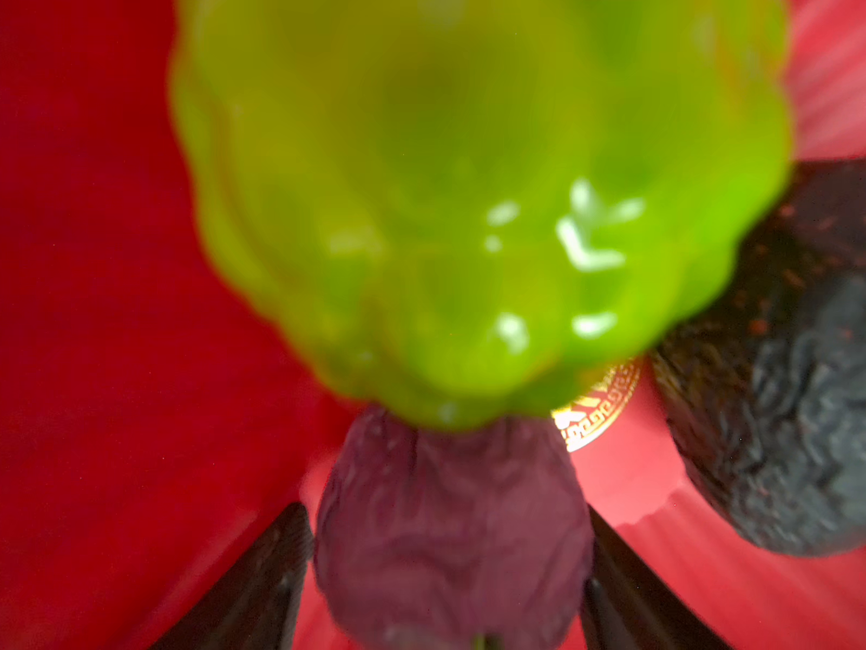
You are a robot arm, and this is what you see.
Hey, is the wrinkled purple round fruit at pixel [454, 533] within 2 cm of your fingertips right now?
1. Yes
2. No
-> 2. No
